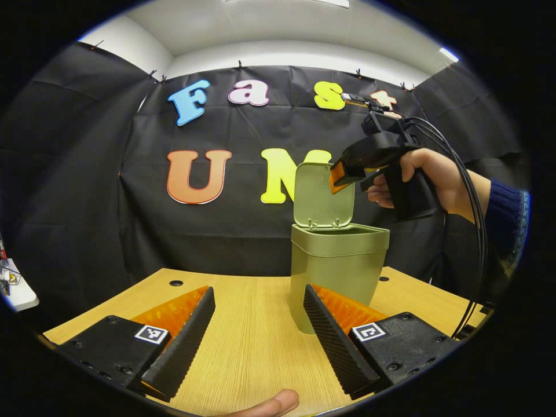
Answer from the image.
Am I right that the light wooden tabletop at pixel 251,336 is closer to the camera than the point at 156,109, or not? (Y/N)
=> Y
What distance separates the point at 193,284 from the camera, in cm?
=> 53.3 centimetres
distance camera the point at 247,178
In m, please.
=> 0.777 metres
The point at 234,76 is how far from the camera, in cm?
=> 75.7 centimetres
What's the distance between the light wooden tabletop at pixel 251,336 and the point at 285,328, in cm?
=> 8.0 centimetres
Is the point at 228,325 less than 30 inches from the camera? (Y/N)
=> Y
